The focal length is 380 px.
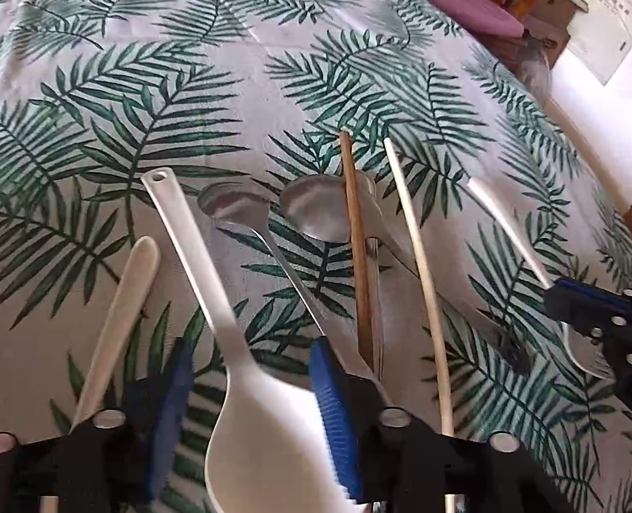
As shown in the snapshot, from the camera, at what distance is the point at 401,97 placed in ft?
0.855

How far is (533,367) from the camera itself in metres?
0.178

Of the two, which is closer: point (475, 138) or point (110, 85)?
point (110, 85)

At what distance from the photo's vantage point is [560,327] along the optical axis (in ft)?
0.648

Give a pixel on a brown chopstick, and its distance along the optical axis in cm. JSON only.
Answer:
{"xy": [354, 241], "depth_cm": 16.1}

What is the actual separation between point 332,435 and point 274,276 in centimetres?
8.6

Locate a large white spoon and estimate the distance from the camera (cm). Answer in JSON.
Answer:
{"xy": [274, 455], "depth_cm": 11.4}

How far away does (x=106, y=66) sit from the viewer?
0.676 feet

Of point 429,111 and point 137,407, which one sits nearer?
point 137,407

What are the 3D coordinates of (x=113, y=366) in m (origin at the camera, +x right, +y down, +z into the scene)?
(-0.076, 0.043, 0.125)

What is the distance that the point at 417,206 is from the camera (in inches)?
8.15

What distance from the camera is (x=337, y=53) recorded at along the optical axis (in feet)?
0.888

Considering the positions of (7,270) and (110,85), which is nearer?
(7,270)

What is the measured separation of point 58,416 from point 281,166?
161 mm

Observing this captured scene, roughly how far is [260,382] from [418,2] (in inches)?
19.57

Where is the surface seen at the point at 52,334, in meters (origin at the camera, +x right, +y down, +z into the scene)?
(-0.106, 0.033, 0.124)

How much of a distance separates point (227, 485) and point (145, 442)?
0.168ft

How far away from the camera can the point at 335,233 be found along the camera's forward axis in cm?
18.2

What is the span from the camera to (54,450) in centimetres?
6.1
